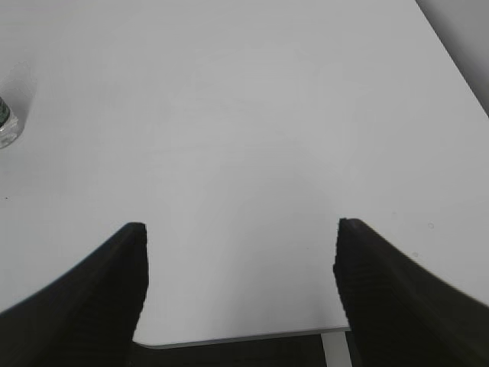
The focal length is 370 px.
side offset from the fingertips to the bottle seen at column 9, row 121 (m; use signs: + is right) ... -0.261
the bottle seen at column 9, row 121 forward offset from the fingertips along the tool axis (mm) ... 324
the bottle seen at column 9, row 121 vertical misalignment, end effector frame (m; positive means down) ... 0.056
